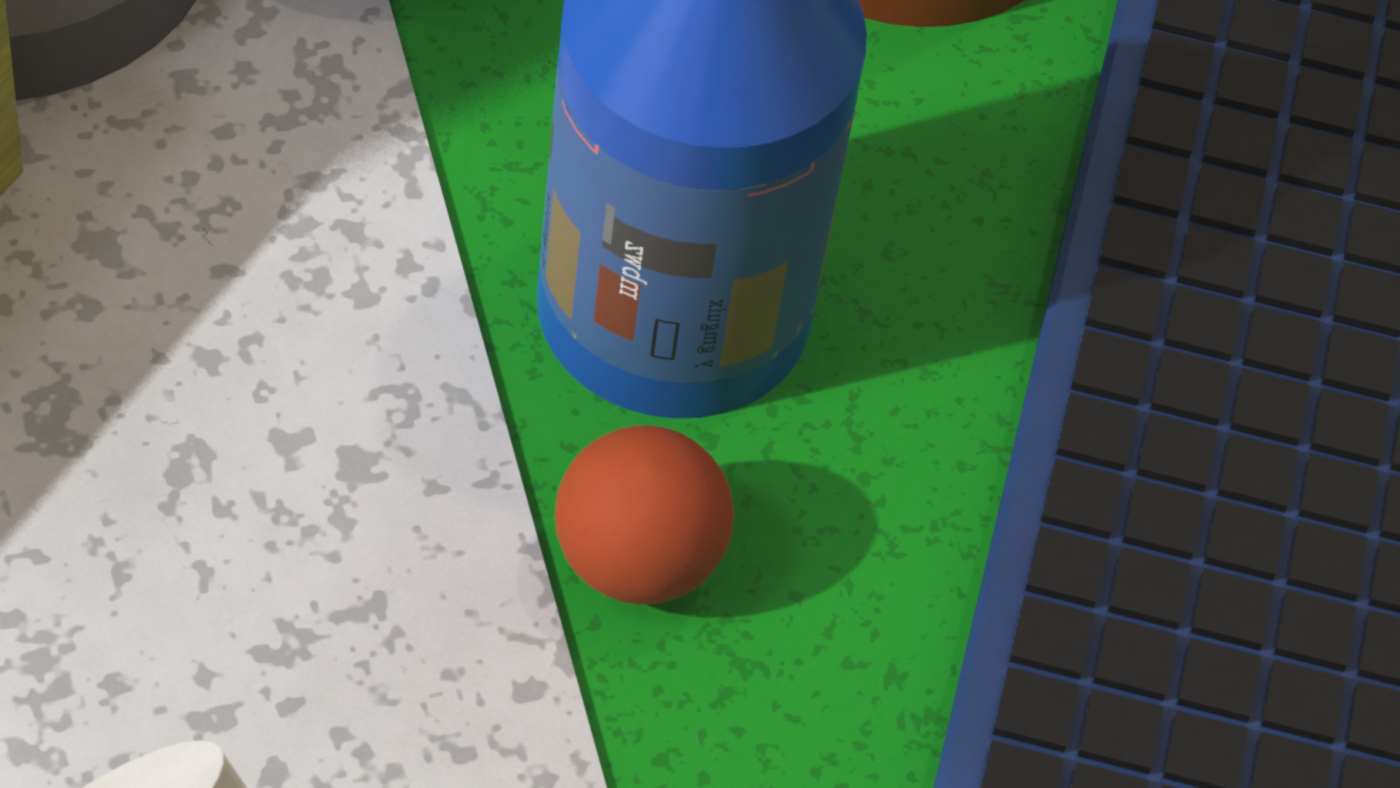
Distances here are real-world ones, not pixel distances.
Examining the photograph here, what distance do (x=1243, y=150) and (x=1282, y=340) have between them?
56mm

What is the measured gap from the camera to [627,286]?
0.809m

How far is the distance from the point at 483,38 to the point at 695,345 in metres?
0.126

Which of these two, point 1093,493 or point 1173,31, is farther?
point 1173,31

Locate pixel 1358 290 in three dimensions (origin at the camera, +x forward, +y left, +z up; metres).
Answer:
(0.865, -0.157, 0.025)

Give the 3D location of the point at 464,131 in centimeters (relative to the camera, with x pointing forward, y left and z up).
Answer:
(88.9, 5.8, 6.4)

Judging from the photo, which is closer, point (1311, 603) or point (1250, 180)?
point (1311, 603)

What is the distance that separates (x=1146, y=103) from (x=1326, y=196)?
0.050m

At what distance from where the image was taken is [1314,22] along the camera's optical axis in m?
0.911

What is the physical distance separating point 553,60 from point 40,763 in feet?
0.754

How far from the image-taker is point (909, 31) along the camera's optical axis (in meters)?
0.919

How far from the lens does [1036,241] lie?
2.906ft

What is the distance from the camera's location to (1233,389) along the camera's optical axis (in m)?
0.849

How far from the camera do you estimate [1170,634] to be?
80.6 centimetres

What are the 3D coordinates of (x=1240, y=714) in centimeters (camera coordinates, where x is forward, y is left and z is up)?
(79.7, -11.9, -7.0)

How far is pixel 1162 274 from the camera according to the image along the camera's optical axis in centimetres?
86.4

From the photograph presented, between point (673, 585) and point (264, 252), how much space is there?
0.139 meters

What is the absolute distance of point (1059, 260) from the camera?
86.8 centimetres

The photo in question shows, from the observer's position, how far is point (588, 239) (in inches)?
31.72

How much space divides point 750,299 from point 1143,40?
0.153 metres
